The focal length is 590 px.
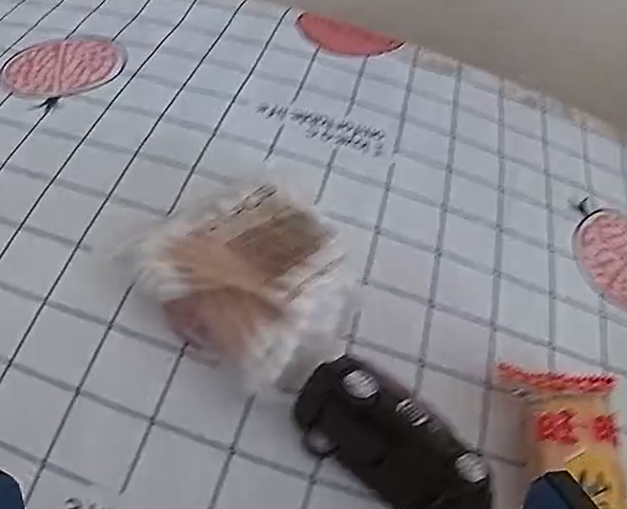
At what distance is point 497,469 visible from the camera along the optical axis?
0.203m

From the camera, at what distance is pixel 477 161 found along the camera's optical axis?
0.309 metres

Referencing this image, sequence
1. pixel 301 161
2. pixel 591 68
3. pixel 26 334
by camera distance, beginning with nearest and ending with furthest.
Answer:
pixel 26 334 < pixel 301 161 < pixel 591 68

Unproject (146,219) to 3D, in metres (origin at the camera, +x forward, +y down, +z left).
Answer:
(0.244, -0.015, 0.070)

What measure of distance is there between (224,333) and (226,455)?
4.2cm

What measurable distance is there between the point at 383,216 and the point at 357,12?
0.240 metres

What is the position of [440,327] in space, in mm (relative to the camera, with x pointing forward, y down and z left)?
(238, 29, -52)

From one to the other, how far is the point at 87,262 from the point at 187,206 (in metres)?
0.051

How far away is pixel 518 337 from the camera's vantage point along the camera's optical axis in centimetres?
24.3

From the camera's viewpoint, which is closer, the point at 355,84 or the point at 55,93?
the point at 55,93

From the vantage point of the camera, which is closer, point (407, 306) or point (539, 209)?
point (407, 306)

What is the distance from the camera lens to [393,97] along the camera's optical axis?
0.330 meters

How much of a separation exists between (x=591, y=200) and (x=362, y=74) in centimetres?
15.1

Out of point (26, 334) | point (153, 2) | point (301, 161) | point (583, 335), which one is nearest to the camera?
point (26, 334)

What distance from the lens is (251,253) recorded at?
20.5 centimetres

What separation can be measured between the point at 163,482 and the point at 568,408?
0.145m

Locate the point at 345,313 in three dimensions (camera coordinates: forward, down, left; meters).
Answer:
(0.233, 0.023, -0.013)

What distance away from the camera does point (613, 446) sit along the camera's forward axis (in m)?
0.189

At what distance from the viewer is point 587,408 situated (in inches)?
7.79

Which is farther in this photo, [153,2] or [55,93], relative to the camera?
[153,2]

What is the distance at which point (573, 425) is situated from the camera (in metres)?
0.191

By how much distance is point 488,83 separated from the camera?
0.360m

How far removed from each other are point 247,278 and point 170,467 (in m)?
0.068
